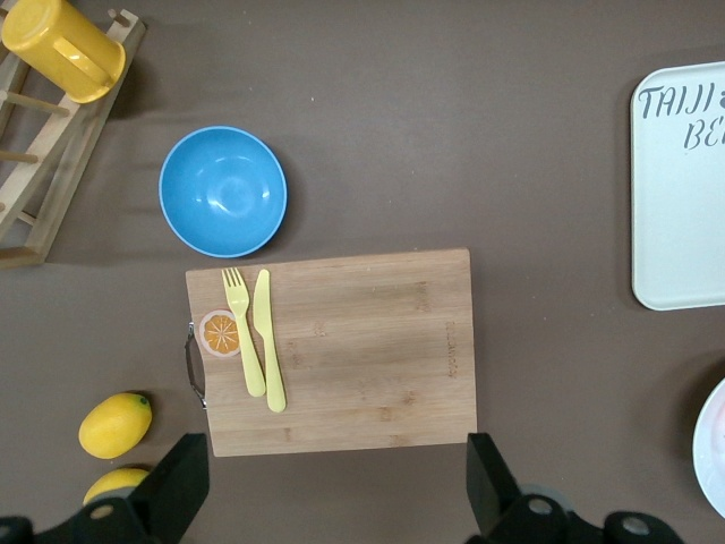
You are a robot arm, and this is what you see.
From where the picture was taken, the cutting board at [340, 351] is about 20 inches away.
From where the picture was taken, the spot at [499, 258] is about 20 inches away.
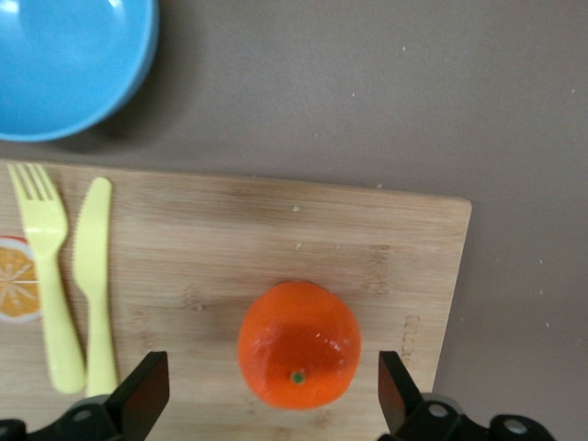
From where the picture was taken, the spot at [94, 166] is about 9 inches away.
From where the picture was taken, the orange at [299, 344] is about 7 inches away.
